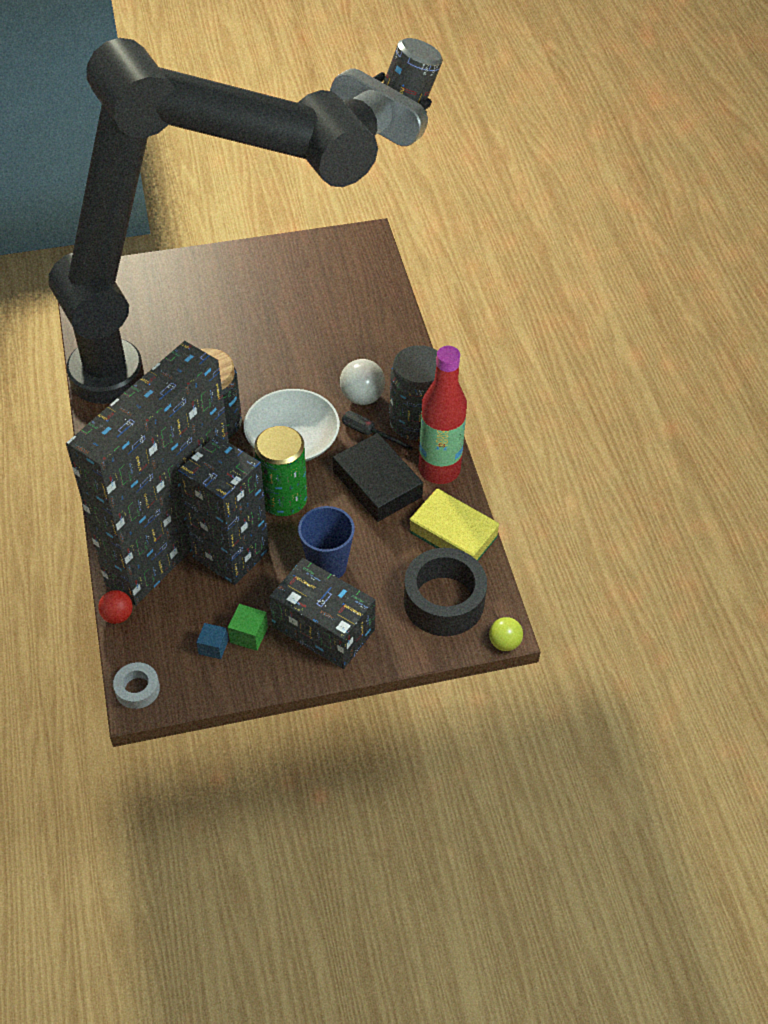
How far does the bottle at (443, 421) lie from the point of view of this shot? (in meters)
1.72 m
Is the ball at (362, 381) less than 1.3 m away from where the picture was taken? True or false?
false
I want to know how far the cube at (212, 641) is from the camera. (in meters)
1.63 m
Tell me the distance from the viewpoint to the spot at pixel (98, 180). (in meters)
1.65 m
What is the depth value of the box at (377, 477)? (in meters)
1.79 m
